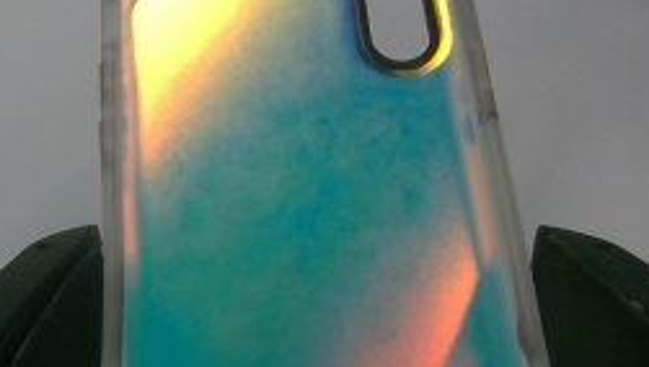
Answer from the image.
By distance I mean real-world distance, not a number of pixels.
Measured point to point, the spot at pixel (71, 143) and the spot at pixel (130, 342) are seven inches apart.
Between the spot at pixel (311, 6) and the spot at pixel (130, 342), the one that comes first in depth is the spot at pixel (130, 342).
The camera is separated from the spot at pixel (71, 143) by nine inches.
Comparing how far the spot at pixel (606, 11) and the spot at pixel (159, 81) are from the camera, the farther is the spot at pixel (606, 11).
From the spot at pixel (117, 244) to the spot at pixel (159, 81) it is one inch.
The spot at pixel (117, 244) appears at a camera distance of three inches.
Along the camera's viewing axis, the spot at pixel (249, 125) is four inches out.
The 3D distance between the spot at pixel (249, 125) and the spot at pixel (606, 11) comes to eight inches.
